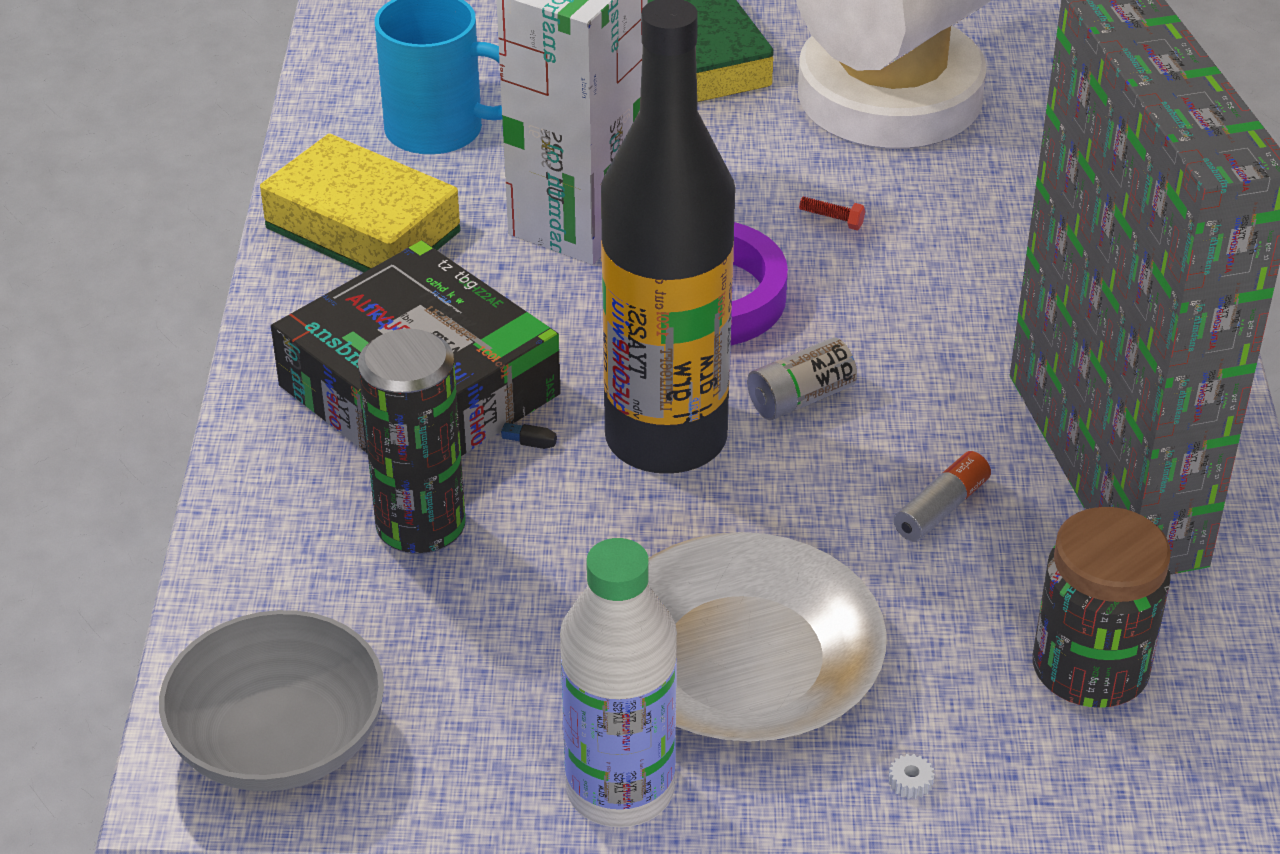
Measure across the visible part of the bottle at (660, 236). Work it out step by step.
Real size: about 7.4 cm
Endpoints: (602, 236), (733, 236)
Size in the image = 733 - 602 = 131 px
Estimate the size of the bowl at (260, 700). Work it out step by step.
Real size: about 11.7 cm
Endpoints: (159, 700), (381, 700)
Size in the image = 381 - 159 = 222 px
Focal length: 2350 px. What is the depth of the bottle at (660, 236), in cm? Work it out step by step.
Depth = focal length * real size / size in the image = 2350 * 7.4 / 131 = 132.7 cm
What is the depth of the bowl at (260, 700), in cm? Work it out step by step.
Depth = focal length * real size / size in the image = 2350 * 11.7 / 222 = 123.9 cm
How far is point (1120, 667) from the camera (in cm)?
125.7
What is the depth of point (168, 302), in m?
2.548
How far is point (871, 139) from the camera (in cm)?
166.5
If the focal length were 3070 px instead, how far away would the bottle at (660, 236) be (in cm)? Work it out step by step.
Depth = focal length * real size / size in the image = 3070 * 7.4 / 131 = 173.4 cm
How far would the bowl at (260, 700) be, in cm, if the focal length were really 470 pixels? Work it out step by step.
Depth = focal length * real size / size in the image = 470 * 11.7 / 222 = 24.8 cm
